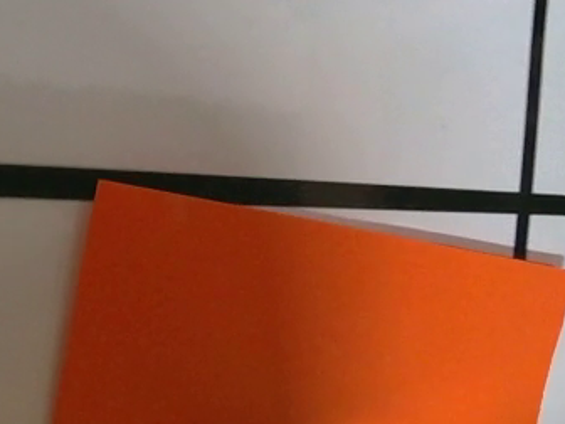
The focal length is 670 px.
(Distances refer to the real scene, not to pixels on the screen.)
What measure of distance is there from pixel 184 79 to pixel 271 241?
0.081 feet

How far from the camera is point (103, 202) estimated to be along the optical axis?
82 millimetres

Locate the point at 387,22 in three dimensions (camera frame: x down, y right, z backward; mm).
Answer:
(-29, 16, -104)

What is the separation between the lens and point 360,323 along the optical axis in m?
0.102

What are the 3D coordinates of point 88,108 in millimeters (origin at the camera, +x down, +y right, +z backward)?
(-12, -24, -80)

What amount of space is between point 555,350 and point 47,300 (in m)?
0.101

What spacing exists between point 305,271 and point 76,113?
38mm

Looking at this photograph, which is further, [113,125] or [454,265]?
[454,265]

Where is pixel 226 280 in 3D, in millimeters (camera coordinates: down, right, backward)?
(9, -8, -90)

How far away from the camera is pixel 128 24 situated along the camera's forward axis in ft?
0.270

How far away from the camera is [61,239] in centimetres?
7.9

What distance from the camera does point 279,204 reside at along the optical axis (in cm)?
9.6

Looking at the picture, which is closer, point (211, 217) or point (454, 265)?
point (211, 217)

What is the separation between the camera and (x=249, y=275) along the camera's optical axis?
0.300 feet

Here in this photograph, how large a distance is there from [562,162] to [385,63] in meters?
0.048

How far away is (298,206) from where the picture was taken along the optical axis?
3.85 inches

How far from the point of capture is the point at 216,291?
0.292 feet

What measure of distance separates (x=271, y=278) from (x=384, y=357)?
0.026 m

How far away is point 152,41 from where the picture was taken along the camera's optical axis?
8.4cm
